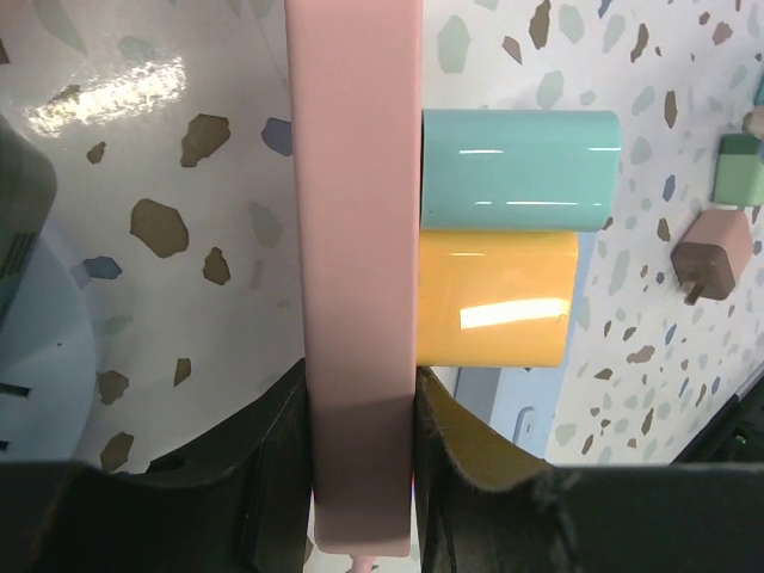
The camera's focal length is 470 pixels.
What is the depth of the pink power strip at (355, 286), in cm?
10.3
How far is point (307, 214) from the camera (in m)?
0.10
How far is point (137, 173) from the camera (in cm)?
13.5
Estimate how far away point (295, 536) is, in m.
0.10
